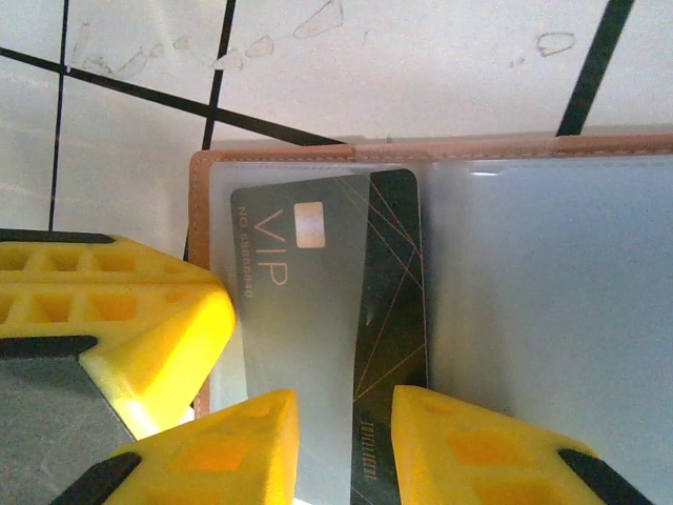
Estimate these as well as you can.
The silver card at (306,306) sits 11 cm from the camera.
Of pixel (393,284) and pixel (21,77), the camera is farther from pixel (21,77).
Measured from the camera, pixel (508,289) is 8 cm away.
Seen from the camera, pixel (574,298) lies at a depth of 8 cm.
